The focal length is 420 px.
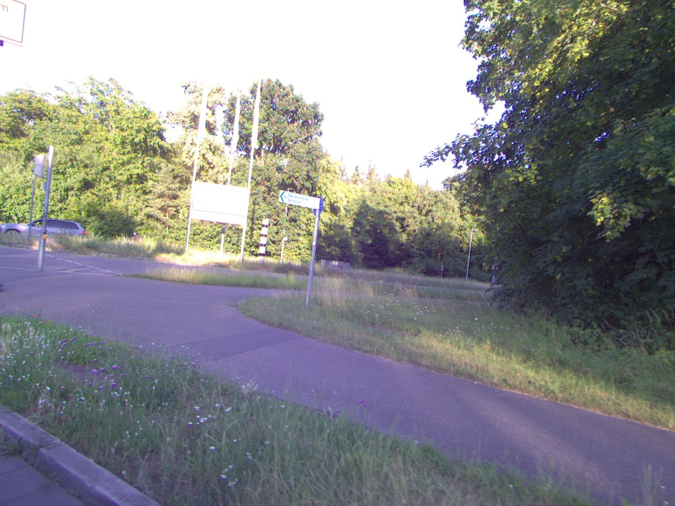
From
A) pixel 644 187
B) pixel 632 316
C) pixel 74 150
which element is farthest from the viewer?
pixel 74 150

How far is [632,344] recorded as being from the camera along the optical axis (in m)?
8.04

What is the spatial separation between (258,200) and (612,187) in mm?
41716

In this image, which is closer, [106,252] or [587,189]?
[587,189]

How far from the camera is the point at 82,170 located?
4085cm

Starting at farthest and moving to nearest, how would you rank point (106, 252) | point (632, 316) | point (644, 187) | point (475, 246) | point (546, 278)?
point (475, 246), point (106, 252), point (546, 278), point (632, 316), point (644, 187)

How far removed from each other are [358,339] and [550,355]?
10.2ft

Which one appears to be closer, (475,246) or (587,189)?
(587,189)

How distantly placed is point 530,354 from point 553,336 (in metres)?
1.80

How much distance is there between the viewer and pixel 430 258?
69996 millimetres

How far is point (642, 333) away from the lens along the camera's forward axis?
7.83m

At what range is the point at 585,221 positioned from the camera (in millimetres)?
8295

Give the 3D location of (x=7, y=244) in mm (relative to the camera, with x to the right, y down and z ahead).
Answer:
(-15119, -385, 18371)

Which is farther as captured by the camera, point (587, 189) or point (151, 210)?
point (151, 210)

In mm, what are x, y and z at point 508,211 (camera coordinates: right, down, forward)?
(4148, -965, 10397)

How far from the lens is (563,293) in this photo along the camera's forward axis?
949 centimetres

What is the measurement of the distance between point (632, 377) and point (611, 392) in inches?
41.2

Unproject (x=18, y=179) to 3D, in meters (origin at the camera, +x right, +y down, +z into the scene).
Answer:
(-29.44, -6.52, 37.25)

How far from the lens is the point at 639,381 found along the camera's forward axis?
592 centimetres

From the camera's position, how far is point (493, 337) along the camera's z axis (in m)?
8.91

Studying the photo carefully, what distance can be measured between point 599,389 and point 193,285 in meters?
10.9

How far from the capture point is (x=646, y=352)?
691cm

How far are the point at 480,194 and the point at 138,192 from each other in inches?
1905
